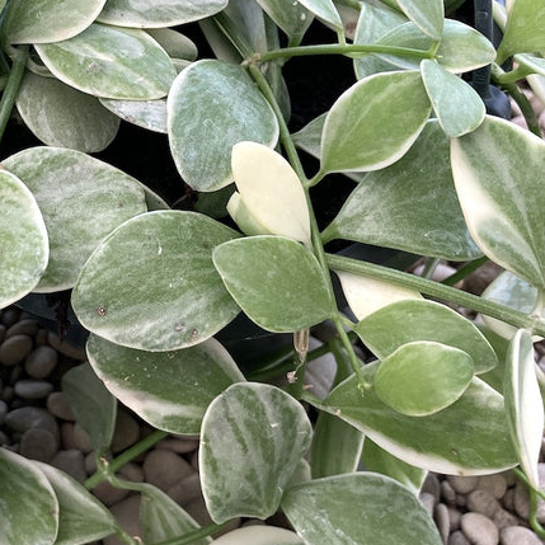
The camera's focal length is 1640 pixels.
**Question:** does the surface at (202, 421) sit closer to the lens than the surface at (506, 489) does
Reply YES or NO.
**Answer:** YES

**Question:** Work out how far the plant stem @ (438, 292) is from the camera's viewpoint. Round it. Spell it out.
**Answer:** forty-one centimetres

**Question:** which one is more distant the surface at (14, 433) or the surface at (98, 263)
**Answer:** the surface at (14, 433)

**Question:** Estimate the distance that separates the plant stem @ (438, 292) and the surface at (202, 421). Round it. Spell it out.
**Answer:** seven centimetres

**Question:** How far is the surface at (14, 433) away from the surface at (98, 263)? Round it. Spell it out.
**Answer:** sixteen centimetres

